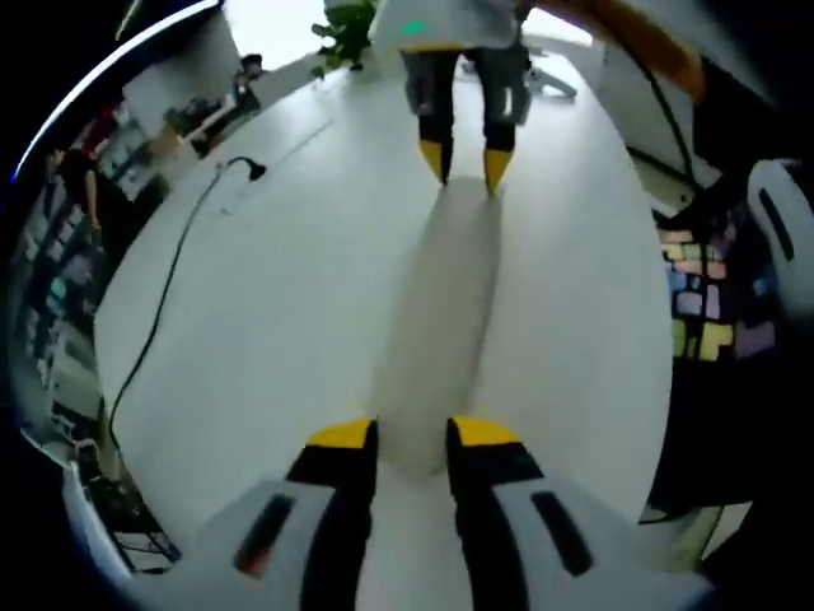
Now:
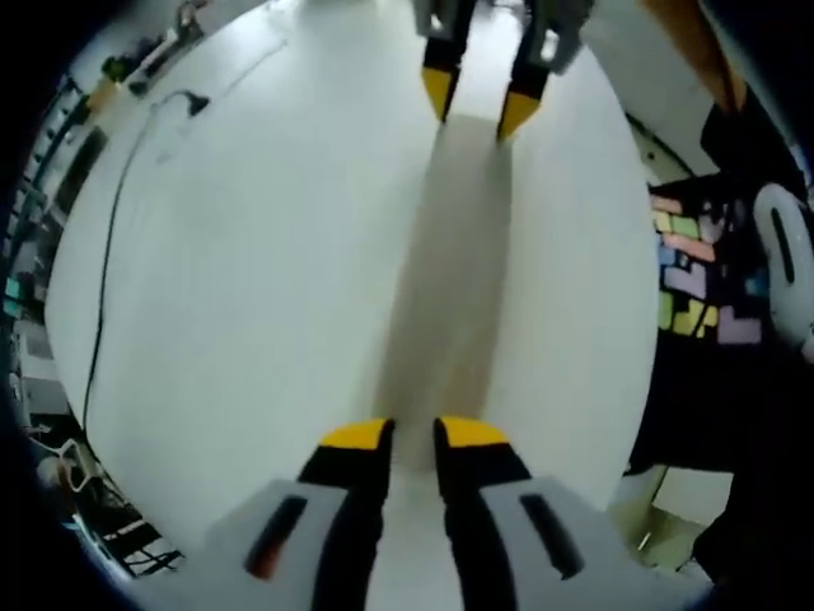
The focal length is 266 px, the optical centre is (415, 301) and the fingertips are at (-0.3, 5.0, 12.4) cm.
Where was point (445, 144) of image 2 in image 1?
[446, 202]
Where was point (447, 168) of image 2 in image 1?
[445, 221]
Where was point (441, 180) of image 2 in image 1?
[440, 231]
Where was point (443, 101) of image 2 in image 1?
[439, 166]
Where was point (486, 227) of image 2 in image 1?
[475, 263]
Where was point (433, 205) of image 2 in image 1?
[430, 250]
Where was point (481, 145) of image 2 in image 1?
[476, 199]
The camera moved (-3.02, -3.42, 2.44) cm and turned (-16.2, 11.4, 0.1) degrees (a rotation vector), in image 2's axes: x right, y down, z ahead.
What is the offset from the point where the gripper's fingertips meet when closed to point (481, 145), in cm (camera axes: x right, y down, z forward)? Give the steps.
Same point in image 1: (476, 199)
Lens distortion: large, but it mostly cancels out here
Without the rotation = (476, 199) rotated by (16.2, -11.4, -0.1) degrees = (427, 104)
Disparity in x = 427 - 481 = -54 px
Pixels from centre = 427 - 415 = 12 px
Depth = (focal length * move right - pixels from centre * move ahead) / disparity = (266 * (-3.02) - 12 * 2.44) / (-54) = (-803.32 - 29.28) / (-54) = -832.6 / (-54) = 15.4 cm
Right of the camera: about 4.5 cm
Down from the camera: about -10.5 cm
From the fingertips = (right, down, depth) - fingertips = (4.5, -10.5, 15.4) - (-0.3, 5.0, 12.4) = (4.8, -15.5, 3.0) cm
Between the fingers? no
